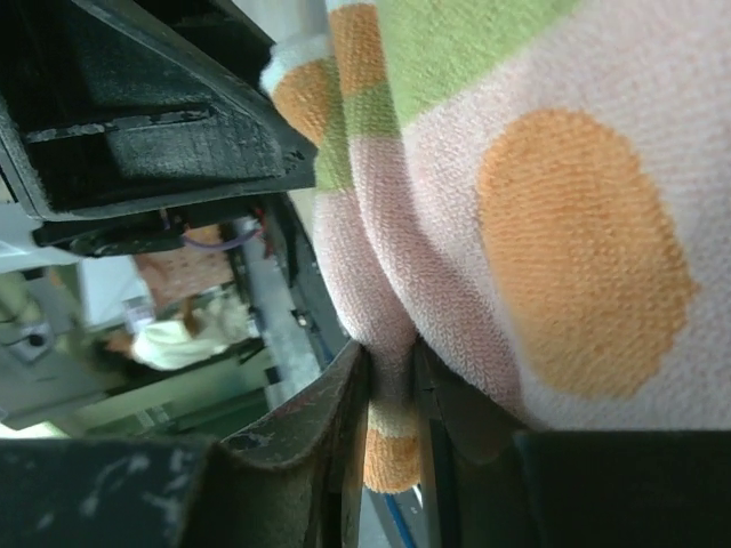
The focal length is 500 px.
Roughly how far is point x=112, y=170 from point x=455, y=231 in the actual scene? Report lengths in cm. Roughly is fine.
11
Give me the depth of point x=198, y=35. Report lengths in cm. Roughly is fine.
17
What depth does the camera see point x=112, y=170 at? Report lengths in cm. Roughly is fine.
15
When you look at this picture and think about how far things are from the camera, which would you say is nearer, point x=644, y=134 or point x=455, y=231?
point x=644, y=134
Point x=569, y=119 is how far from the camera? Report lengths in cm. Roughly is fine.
7
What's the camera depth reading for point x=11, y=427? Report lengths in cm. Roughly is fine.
64
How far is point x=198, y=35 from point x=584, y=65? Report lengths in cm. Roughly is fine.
14
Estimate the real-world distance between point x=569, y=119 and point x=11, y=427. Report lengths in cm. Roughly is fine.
76
